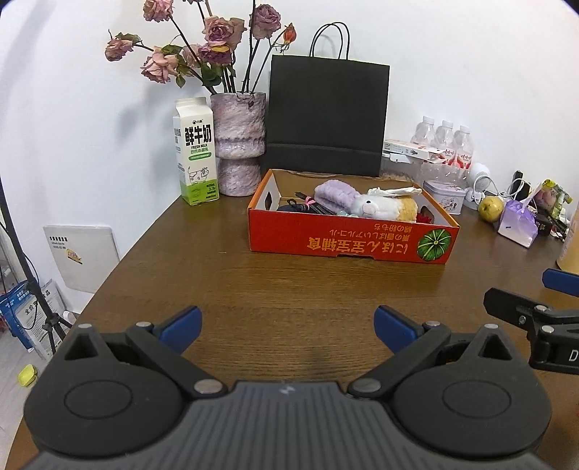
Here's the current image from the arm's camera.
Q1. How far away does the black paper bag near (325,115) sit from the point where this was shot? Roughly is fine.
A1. 52 cm.

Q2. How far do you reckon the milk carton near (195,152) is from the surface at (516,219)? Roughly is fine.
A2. 74 cm.

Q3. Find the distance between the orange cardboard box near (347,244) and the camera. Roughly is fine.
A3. 39 cm.

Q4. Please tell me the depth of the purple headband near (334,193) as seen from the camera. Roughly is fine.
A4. 52 cm.

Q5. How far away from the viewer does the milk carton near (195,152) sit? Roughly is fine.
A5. 52 cm.

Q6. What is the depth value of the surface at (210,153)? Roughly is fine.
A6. 54 cm.

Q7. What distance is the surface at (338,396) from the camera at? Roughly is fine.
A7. 6 cm.

